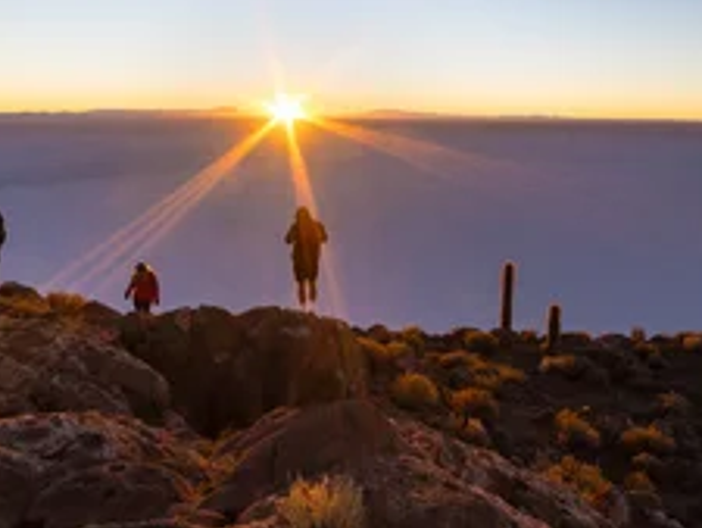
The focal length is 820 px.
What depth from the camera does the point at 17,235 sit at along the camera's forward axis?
234 feet

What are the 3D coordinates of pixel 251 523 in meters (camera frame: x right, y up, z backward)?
(-0.53, -1.50, -5.25)

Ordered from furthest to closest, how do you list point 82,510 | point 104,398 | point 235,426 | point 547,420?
1. point 547,420
2. point 235,426
3. point 104,398
4. point 82,510

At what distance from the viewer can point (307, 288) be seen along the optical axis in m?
17.7

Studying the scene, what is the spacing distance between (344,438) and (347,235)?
6767 centimetres

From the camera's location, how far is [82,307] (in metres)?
12.6

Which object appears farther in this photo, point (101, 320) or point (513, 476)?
point (101, 320)

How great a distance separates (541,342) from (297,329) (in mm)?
10484

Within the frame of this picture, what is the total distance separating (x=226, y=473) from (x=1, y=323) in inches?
164

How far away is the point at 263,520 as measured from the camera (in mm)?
5245

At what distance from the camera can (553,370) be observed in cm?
1709

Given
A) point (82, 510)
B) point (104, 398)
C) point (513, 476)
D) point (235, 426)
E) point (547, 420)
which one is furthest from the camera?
point (547, 420)

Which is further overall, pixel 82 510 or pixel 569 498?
pixel 569 498

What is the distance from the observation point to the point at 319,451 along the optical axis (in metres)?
6.11

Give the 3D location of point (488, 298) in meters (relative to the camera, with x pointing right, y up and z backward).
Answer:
(8.78, -2.14, -51.06)

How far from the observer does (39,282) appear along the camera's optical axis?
54.0 meters

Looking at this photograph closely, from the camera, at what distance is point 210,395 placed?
411 inches

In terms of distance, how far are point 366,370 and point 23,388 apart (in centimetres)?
570

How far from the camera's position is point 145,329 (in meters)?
11.0

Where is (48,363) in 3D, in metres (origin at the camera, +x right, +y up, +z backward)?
(-2.85, -0.92, -8.84)

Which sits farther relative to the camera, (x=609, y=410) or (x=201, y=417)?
(x=609, y=410)

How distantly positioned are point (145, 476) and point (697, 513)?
8.62 metres

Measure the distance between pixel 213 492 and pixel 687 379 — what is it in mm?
13818
